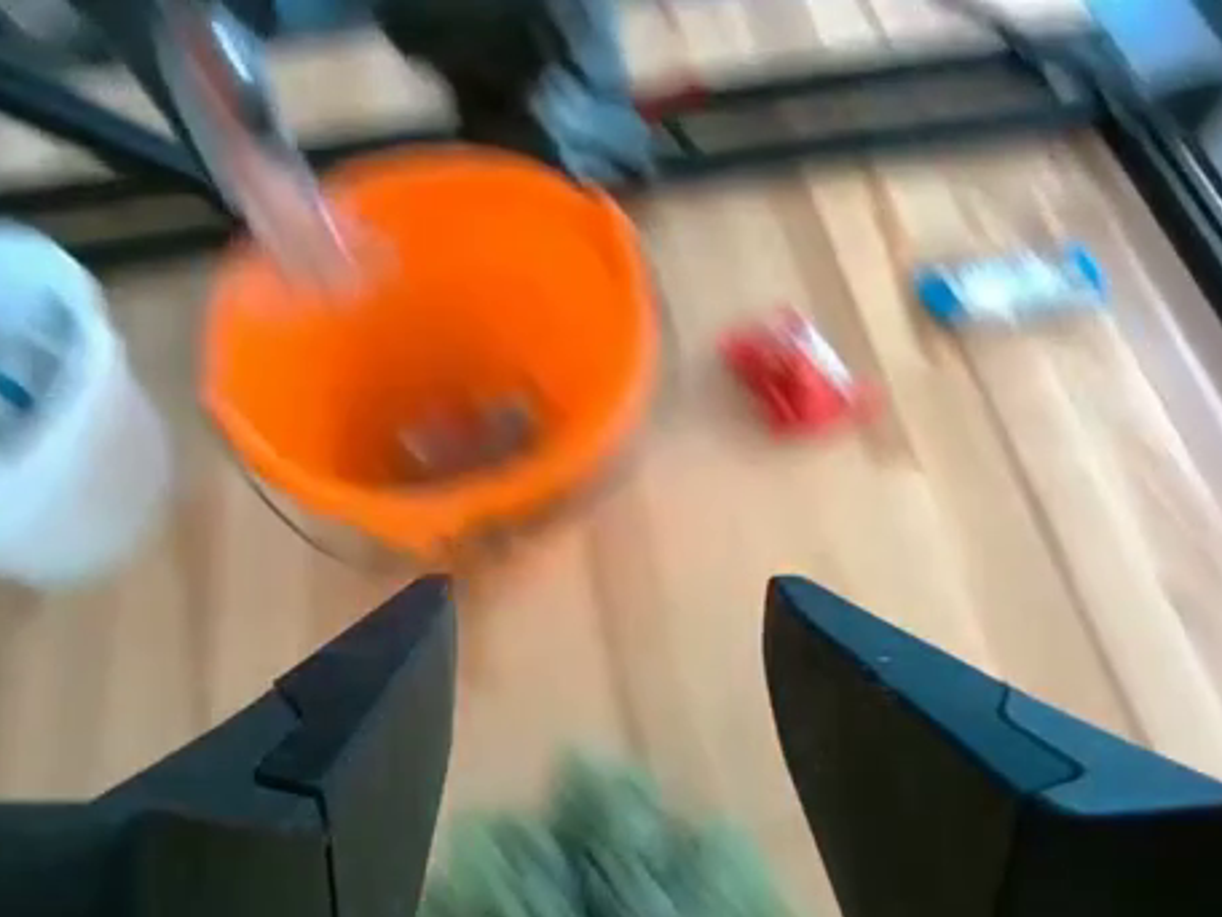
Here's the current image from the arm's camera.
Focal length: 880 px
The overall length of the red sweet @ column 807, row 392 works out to 6.7 cm.
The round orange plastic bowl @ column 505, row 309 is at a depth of 40.7 cm.
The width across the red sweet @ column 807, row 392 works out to 4.7 cm.
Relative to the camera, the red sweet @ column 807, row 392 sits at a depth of 42.6 cm.
